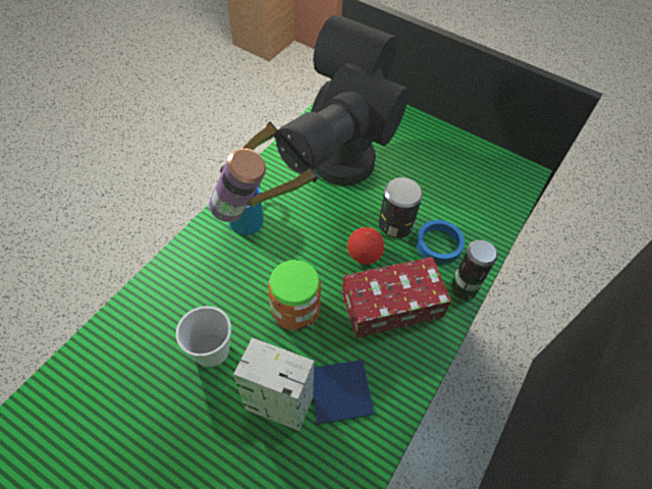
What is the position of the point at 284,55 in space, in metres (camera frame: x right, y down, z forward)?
(-0.220, -1.010, 2.719)

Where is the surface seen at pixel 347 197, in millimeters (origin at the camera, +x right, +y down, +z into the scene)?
(47, -102, 1093)

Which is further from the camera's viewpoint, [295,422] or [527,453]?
[527,453]

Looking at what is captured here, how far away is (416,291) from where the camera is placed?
891 millimetres

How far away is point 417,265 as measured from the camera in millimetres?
923

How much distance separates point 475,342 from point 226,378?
3.942ft

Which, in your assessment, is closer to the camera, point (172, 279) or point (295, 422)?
point (295, 422)

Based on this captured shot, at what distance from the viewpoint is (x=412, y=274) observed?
2.990ft

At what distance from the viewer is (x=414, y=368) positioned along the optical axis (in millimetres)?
881

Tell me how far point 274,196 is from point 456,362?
1.25m

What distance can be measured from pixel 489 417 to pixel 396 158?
1.00 meters

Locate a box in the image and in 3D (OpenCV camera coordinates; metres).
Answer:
(394,296), at (0.121, 0.092, 0.884)

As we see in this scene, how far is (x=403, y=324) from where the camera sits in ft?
3.00

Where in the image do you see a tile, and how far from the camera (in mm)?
(341, 392), 849 mm

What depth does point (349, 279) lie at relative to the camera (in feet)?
2.96

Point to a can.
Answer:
[474, 269]

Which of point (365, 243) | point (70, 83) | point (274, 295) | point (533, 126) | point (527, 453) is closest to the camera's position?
point (274, 295)

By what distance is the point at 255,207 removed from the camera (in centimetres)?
97.2

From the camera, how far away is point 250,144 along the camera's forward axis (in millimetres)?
767

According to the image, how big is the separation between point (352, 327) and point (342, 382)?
4.05 inches
